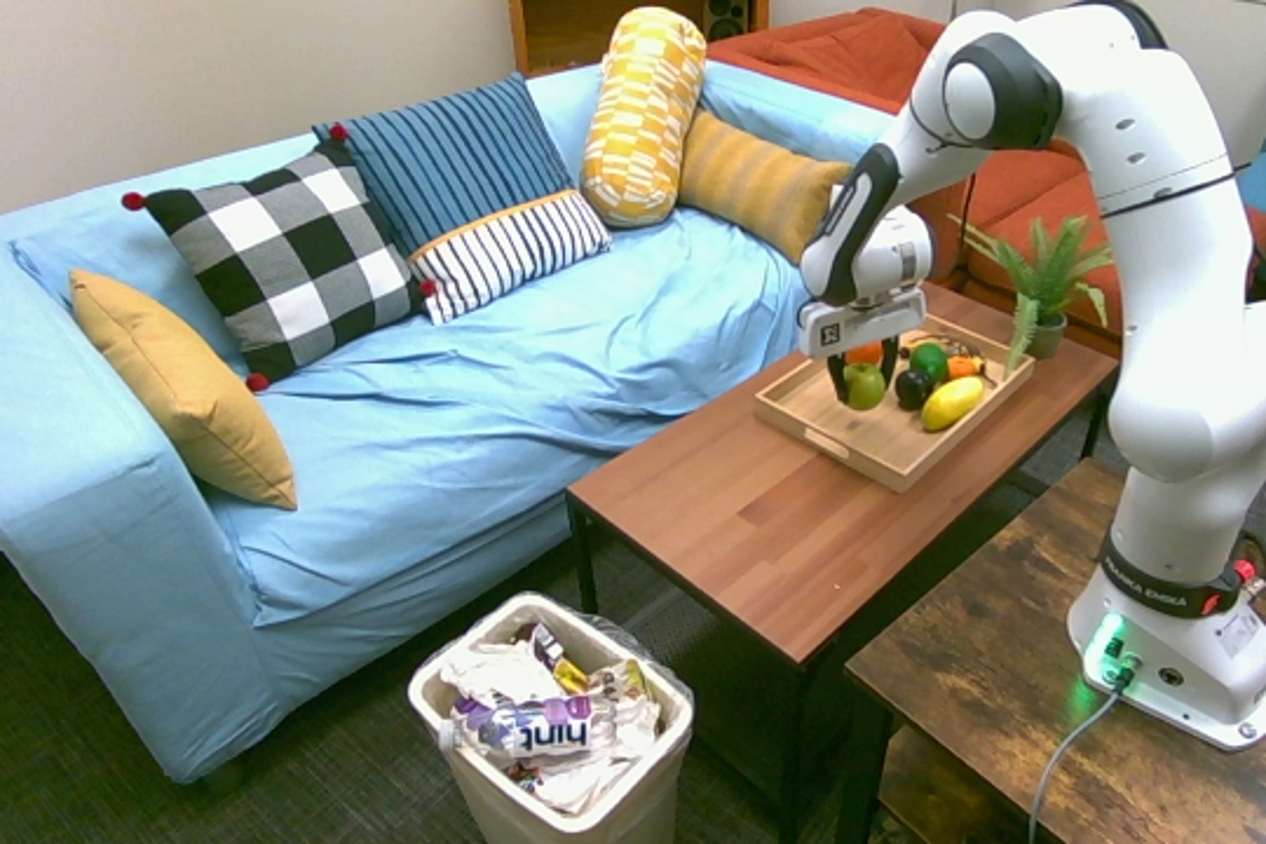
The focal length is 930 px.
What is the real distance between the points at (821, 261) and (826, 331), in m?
0.192
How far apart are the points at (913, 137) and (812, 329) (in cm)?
37.7
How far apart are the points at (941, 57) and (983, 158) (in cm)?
12.3
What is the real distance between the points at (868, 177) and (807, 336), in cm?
32.8
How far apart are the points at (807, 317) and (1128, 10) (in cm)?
60.0
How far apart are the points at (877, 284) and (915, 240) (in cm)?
7.6
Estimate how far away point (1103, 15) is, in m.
0.834
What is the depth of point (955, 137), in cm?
97.9
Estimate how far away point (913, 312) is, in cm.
138.2
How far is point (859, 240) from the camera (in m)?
1.101
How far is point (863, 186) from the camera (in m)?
1.066
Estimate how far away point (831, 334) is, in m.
1.340
